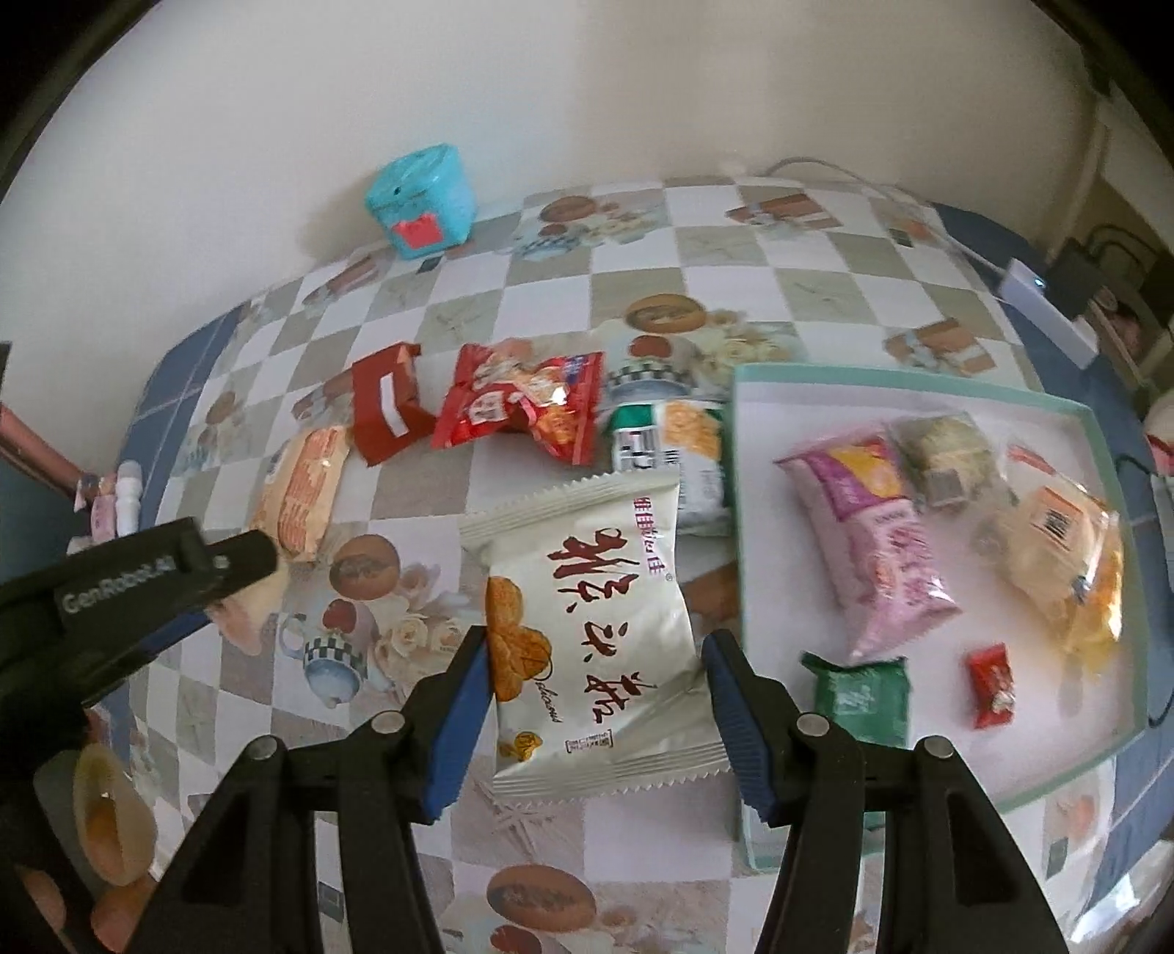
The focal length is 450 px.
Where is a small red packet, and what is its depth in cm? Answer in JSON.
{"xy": [499, 389], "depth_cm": 21.2}
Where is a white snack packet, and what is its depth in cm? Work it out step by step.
Position in the image: (601, 690)
Edge pixels: (490, 654), (688, 620)
Size in the image = sqrt((688 - 490)^2 + (654 - 620)^2) = 201 px
Real size ≈ 5.1 cm
Depth = focal length * real size / size in the image = 450 * 5.1 / 201 = 11.4 cm
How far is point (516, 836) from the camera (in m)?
0.171
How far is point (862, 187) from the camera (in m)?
0.304
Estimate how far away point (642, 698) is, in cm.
10.5
